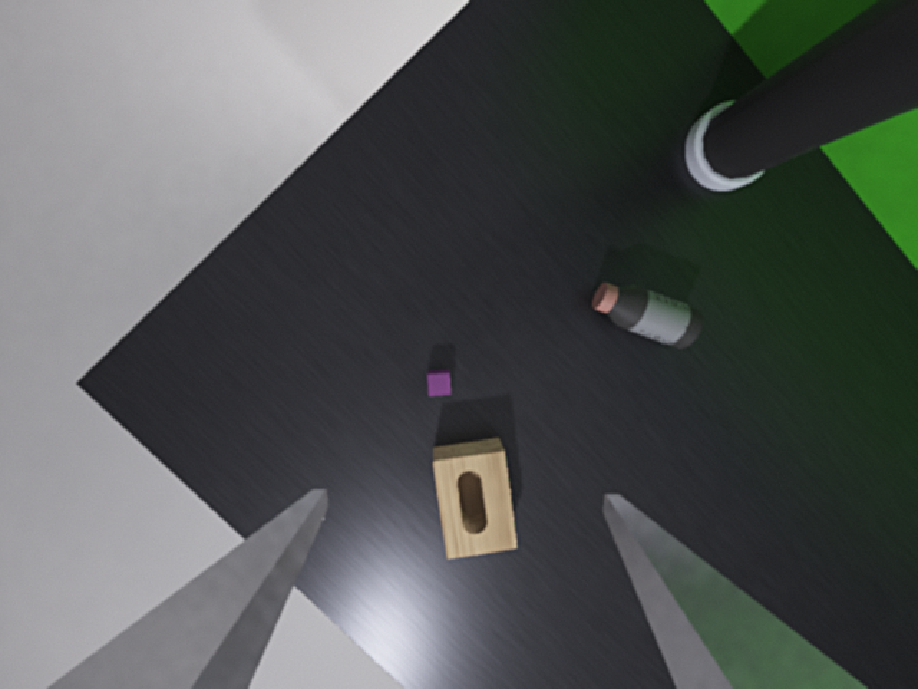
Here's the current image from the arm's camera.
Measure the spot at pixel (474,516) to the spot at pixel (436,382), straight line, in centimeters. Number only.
17

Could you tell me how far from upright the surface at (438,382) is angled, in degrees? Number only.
90

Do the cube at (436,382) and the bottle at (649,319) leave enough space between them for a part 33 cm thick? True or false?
False

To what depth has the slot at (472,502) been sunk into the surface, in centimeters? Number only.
4

